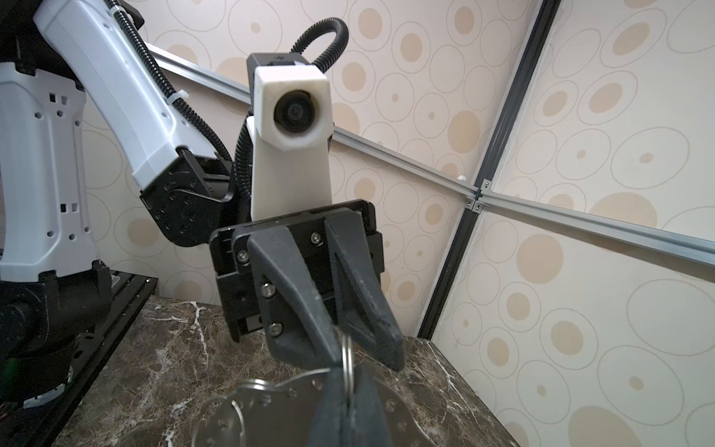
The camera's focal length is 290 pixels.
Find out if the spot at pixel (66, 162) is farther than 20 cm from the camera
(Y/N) Y
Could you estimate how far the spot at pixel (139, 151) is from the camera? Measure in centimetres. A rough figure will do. 24 cm
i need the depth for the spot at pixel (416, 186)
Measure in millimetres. 792 mm
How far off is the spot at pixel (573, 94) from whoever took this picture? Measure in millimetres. 678 mm
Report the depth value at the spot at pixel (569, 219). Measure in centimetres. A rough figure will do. 60 cm
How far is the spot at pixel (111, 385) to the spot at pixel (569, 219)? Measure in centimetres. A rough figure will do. 81 cm
